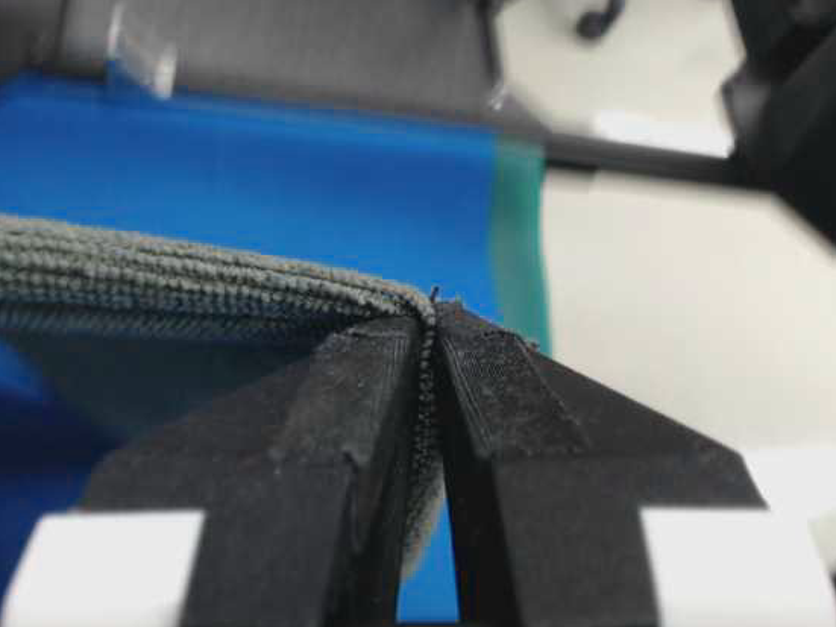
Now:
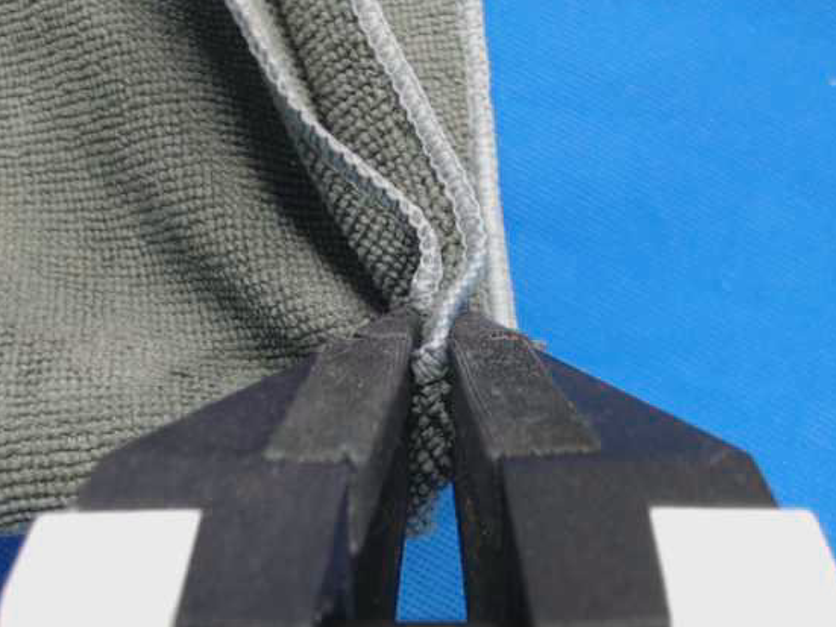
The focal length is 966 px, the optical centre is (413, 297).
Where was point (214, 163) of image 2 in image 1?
out of view
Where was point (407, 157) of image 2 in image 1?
out of view
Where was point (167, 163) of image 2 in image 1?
out of view
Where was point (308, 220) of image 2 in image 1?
out of view
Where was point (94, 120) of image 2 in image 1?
out of view
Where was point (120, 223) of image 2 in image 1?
out of view
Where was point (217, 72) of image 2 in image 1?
out of view
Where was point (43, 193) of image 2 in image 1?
out of view
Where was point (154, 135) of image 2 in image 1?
out of view
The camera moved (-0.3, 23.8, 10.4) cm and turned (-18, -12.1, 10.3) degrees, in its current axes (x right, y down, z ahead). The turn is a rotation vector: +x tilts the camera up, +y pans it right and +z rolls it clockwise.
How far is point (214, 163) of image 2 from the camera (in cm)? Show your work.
In image 1: out of view, so can't triangulate
Estimated depth ≈ 17.6 cm
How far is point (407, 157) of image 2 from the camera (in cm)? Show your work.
In image 1: out of view, so can't triangulate
Estimated depth ≈ 16.4 cm
